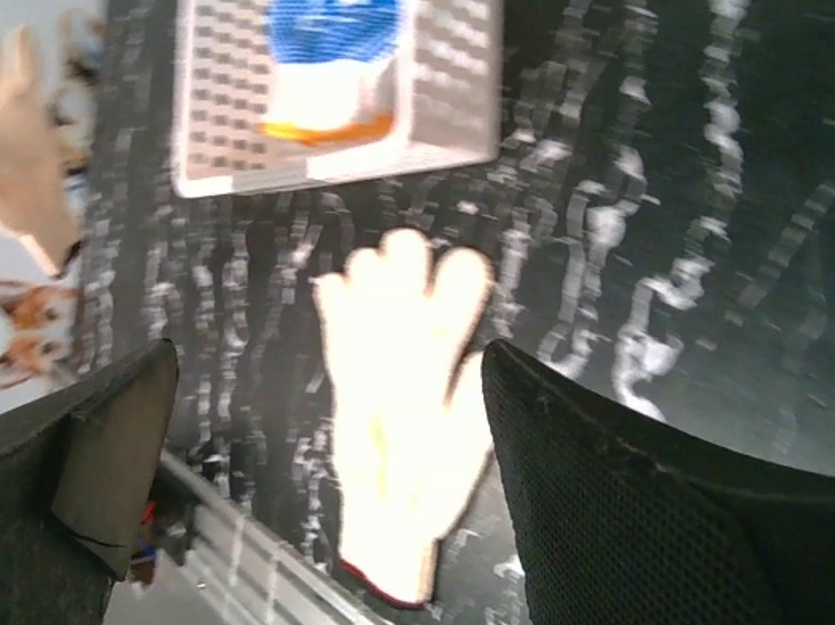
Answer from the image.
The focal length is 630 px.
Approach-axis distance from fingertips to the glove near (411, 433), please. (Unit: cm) about 8.1 cm
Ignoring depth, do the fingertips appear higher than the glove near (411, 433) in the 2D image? yes
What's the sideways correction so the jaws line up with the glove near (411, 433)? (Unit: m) right: 0.044 m
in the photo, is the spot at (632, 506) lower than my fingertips yes
